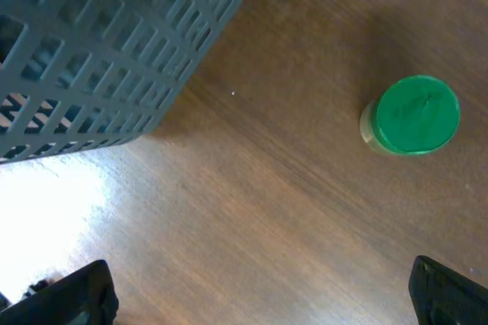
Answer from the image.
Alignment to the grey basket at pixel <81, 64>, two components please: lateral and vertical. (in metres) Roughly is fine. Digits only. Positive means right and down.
(-0.11, -0.05)

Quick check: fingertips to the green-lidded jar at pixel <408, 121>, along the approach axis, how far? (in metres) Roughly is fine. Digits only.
0.17

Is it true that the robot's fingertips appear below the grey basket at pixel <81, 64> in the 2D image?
yes

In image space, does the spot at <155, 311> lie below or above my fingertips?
below

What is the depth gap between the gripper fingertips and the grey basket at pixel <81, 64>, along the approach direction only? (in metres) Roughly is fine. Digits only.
0.12

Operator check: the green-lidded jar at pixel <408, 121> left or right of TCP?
right

